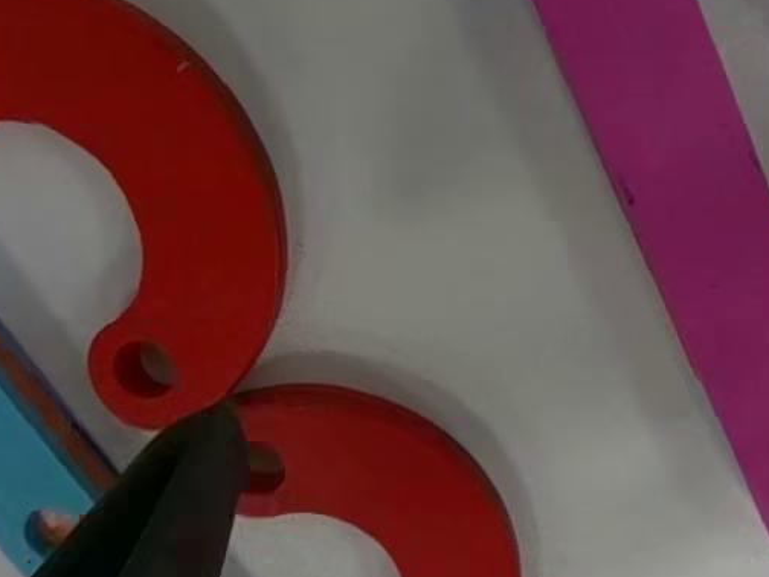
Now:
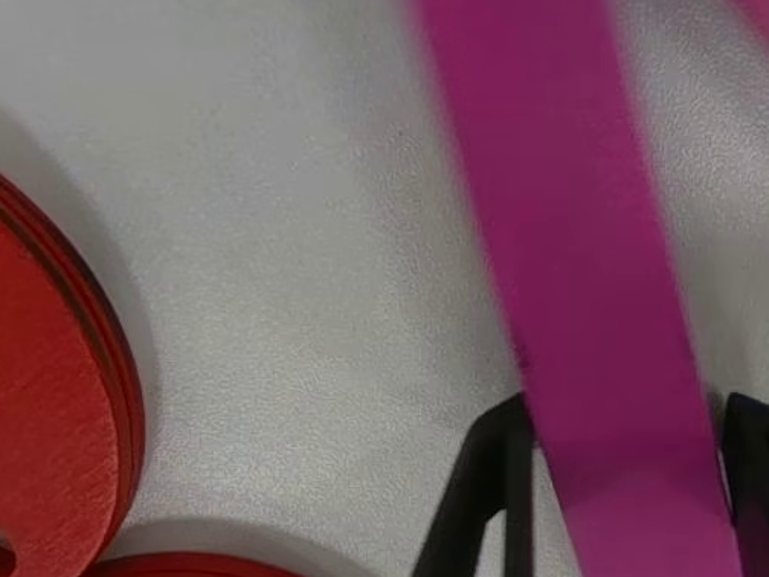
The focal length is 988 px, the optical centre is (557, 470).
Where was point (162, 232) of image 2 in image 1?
[319, 103]
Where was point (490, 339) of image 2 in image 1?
[577, 204]
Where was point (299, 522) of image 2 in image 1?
[407, 358]
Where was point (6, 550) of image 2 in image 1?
[167, 370]
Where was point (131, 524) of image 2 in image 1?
[267, 357]
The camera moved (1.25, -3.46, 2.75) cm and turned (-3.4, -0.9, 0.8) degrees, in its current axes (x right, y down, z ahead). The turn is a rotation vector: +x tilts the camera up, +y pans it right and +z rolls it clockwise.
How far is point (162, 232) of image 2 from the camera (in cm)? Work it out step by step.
Match in image 1: (319, 103)
Lens distortion: small
Without the rotation = (319, 103) rotated by (3.4, 0.9, -0.8) degrees = (324, 40)
Shift in y = 40 - 232 = -192 px
Pixels from centre = 40 - 470 = -430 px
Depth = (focal length · move down - pixels from centre · move ahead) / shift = (988 · (-3.46) - (-430) · 2.75) / (-192) = (-3418.48 - (-1182.5)) / (-192) = -2235.98 / (-192) = 11.6 cm
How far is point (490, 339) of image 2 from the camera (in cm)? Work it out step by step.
Match in image 1: (577, 204)
Lens distortion: small
Without the rotation = (577, 204) rotated by (3.4, 0.9, -0.8) degrees = (589, 140)
Shift in y = 140 - 339 = -199 px
Pixels from centre = 140 - 470 = -330 px
Depth = (focal length · move down - pixels from centre · move ahead) / shift = (988 · (-3.46) - (-330) · 2.75) / (-199) = (-3418.48 - (-907.5)) / (-199) = -2510.98 / (-199) = 12.6 cm
